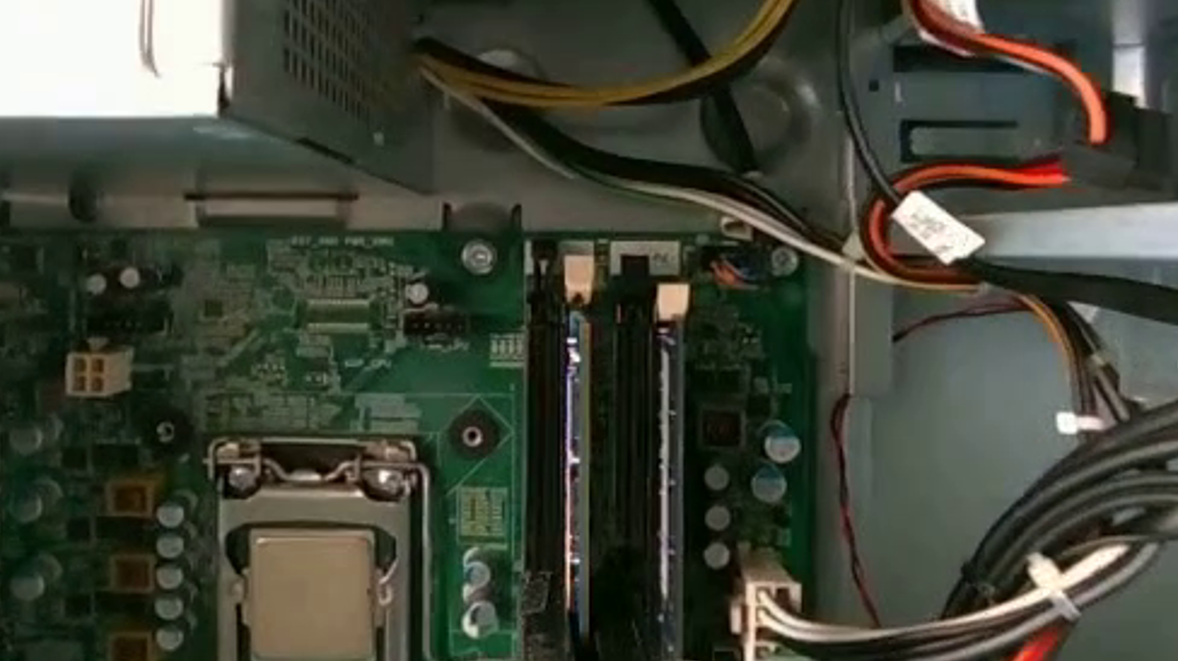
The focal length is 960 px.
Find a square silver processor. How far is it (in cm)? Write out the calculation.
Location: (310, 575)
Opposite edges: (247, 599), (375, 599)
Size in pixels = 375 - 247 = 128 px
True size ≈ 3.1 cm
Distance from the camera = focal length * true size / size in pixels = 960 * 3.1 / 128 = 23.2 cm
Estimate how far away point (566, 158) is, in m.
0.224
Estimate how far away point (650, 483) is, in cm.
21.3
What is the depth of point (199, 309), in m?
0.234
